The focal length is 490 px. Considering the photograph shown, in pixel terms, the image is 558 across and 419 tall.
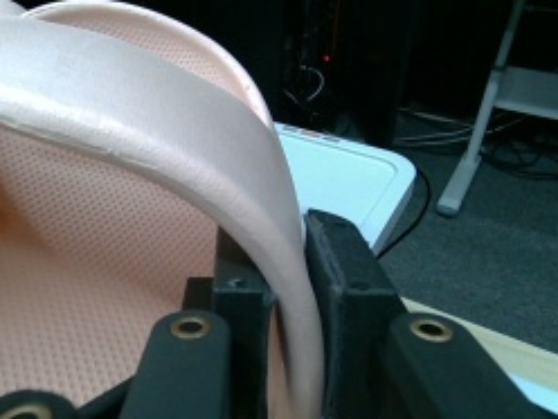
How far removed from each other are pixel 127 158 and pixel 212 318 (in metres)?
0.028

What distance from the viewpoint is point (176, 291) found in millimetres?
173

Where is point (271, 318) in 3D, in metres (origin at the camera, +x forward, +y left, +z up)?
(0.084, 0.002, -0.019)

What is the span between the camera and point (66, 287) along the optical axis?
0.173 m

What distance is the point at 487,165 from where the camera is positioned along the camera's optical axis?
77.96 inches

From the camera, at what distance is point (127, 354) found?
0.528 ft

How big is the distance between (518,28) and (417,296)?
99.6cm

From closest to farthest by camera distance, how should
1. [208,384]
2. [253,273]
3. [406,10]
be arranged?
1. [208,384]
2. [253,273]
3. [406,10]

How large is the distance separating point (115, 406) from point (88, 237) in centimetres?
12.4

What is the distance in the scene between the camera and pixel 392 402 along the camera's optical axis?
7.4cm

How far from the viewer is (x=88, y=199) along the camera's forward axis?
6.89 inches

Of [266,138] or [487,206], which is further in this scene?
[487,206]

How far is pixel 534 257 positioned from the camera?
61.01 inches

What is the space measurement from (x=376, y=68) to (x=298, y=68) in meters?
0.387

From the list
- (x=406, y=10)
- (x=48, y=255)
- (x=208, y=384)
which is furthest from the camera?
(x=406, y=10)

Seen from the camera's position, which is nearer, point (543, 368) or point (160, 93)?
point (160, 93)

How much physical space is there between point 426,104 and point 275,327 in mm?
2296

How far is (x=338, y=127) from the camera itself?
201.2 centimetres

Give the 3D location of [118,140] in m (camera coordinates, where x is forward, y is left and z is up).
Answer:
(0.072, 0.024, 0.010)

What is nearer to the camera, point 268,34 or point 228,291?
point 228,291

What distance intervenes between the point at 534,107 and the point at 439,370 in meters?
1.961

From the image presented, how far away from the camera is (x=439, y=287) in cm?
143.1

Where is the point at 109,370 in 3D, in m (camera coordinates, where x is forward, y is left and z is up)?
(0.156, 0.056, -0.053)
